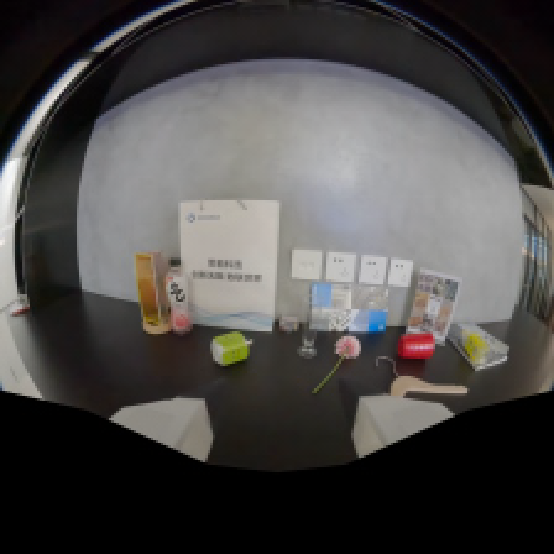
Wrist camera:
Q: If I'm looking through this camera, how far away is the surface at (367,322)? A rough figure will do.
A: Depth: 61 cm.
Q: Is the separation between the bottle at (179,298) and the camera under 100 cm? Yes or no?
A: yes
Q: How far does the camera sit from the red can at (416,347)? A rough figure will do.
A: It's about 43 cm away.
